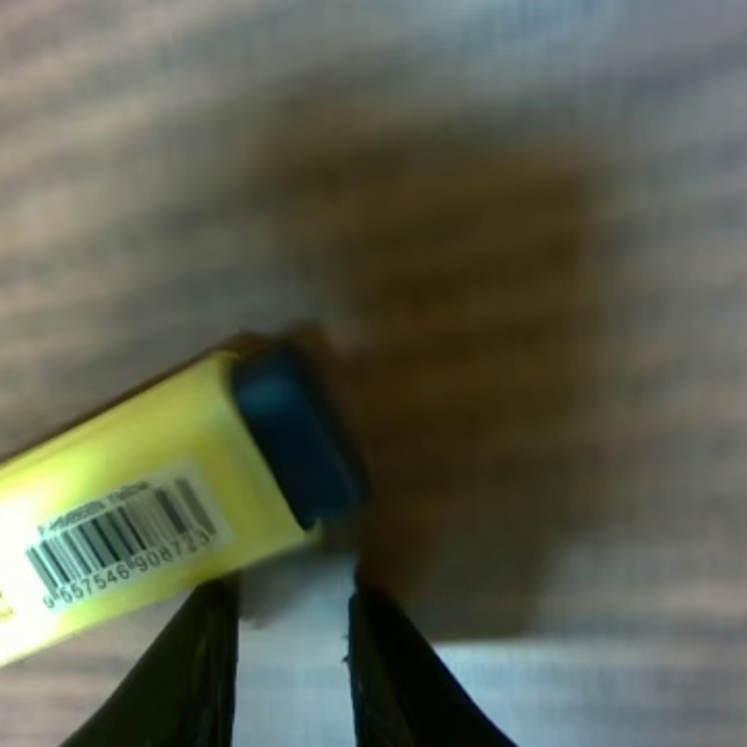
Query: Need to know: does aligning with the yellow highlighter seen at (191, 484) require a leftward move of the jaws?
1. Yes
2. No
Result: 1
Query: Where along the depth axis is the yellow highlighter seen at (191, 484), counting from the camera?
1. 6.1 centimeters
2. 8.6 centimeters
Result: 2
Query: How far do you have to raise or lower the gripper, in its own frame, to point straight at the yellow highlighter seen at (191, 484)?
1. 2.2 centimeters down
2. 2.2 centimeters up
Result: 2
